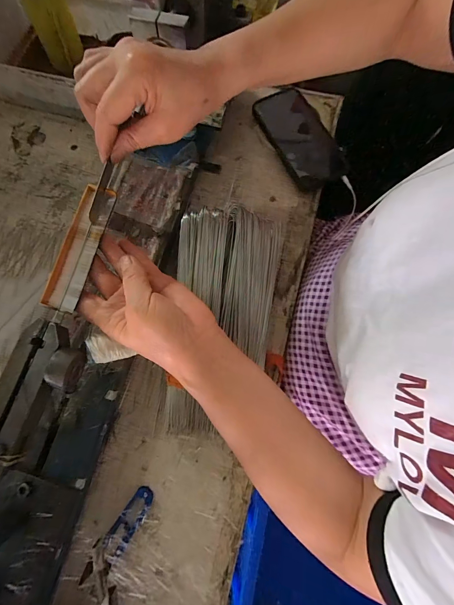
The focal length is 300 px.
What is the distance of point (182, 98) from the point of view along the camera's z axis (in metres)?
0.23

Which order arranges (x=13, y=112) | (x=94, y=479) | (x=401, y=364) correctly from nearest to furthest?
(x=401, y=364) → (x=94, y=479) → (x=13, y=112)

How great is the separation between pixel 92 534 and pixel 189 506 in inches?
4.48

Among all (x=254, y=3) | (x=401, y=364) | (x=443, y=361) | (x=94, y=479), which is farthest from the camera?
(x=254, y=3)

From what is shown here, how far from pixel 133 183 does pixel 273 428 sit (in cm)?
34.1

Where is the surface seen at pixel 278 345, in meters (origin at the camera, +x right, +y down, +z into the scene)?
(0.064, 0.054, 0.407)

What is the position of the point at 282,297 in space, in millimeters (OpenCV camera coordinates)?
(72, -9, 419)

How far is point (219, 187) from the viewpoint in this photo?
45.1 cm

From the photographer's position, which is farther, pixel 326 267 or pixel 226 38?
pixel 326 267

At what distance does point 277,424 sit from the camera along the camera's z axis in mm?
261

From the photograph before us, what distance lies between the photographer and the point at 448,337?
18.9 cm

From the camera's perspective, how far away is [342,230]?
0.44m

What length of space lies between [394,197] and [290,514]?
0.27 meters

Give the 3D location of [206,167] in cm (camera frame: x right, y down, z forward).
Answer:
(-3.5, -21.0, 45.2)

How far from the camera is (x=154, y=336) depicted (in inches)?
8.96

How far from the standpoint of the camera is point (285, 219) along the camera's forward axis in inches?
17.48

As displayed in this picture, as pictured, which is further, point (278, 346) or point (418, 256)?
point (278, 346)

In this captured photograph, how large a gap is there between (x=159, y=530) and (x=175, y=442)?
0.305 ft

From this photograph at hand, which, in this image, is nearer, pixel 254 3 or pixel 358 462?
pixel 358 462

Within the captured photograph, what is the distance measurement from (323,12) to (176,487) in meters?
0.50

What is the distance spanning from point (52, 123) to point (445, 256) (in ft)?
1.81

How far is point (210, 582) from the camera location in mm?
343

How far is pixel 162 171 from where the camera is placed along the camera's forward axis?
39.9 centimetres
